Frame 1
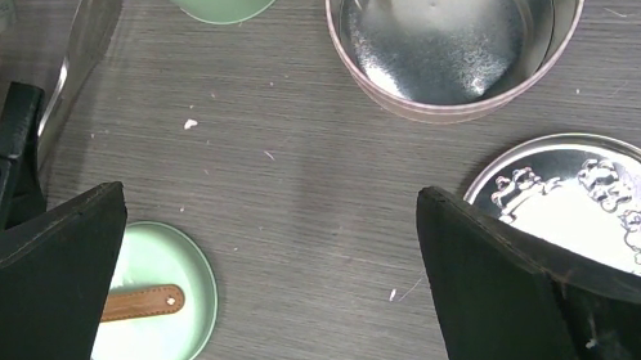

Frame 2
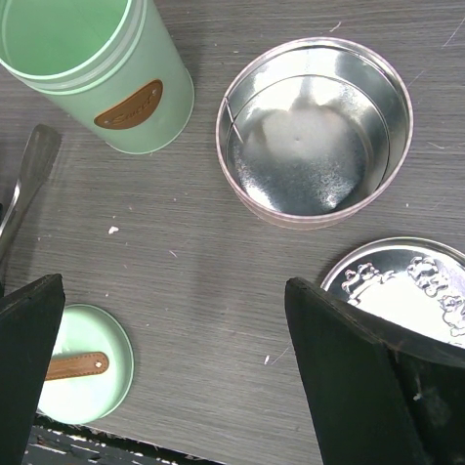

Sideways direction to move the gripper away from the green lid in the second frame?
Right.
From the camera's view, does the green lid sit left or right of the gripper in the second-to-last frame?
Left.
